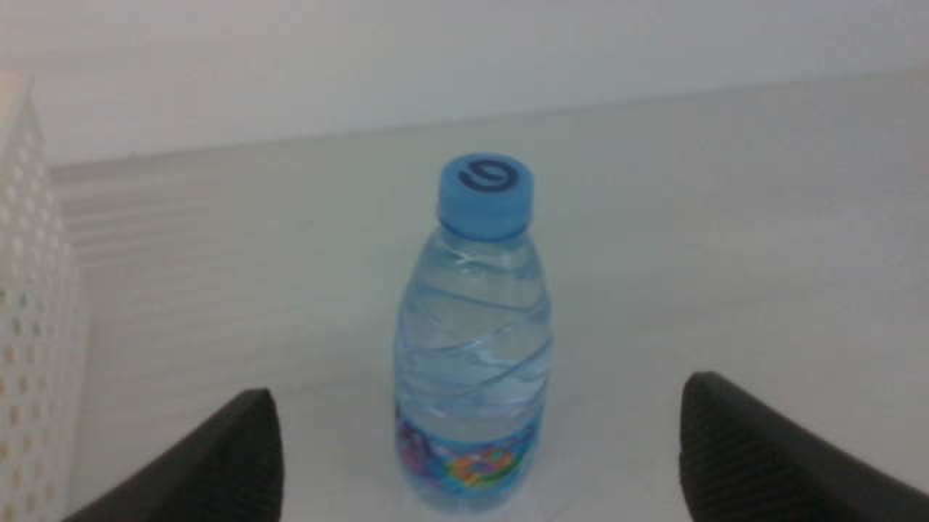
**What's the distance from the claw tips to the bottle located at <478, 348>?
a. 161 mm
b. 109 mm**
b

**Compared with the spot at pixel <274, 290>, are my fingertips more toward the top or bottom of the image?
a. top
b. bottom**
b

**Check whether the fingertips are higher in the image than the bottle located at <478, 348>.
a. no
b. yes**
a

